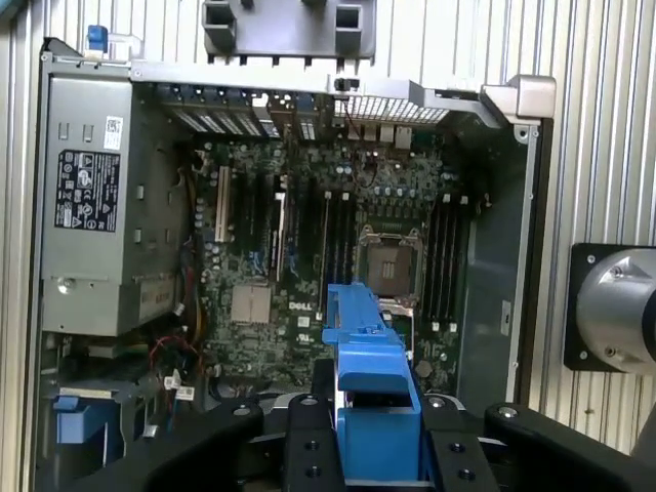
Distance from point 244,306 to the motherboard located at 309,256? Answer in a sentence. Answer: Measured point to point, the motherboard located at 309,256 and point 244,306 are 0.095 m apart.
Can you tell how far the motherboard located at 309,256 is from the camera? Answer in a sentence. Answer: The motherboard located at 309,256 lies at roughly 0.472 m from the camera.
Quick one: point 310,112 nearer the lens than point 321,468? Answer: no
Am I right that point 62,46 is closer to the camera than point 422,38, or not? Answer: yes
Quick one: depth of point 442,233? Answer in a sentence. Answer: The z-distance from the camera to point 442,233 is 0.472 m.
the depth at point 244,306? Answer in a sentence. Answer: From where the picture was taken, point 244,306 is about 0.469 m away.
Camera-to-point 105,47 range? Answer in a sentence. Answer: The camera depth at point 105,47 is 0.326 m.
